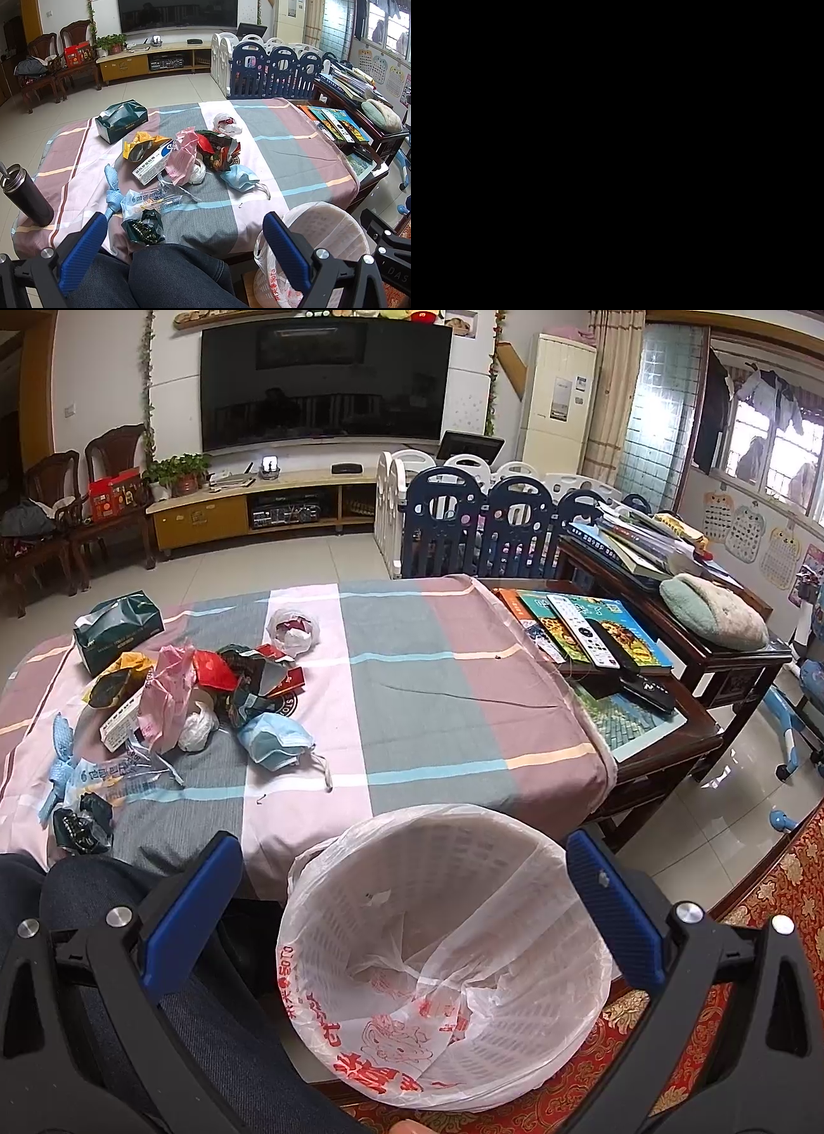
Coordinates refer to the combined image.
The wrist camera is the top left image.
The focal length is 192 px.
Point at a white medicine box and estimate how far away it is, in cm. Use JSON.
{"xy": [155, 162], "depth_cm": 44.5}
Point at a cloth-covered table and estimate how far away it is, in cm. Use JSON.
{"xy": [285, 159], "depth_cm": 48.5}
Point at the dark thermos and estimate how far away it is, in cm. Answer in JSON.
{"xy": [26, 193], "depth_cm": 28.9}
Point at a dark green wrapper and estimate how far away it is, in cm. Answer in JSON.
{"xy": [144, 228], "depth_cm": 31.9}
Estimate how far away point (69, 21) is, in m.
1.824
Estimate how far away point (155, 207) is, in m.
0.387
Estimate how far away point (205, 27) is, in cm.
224.4
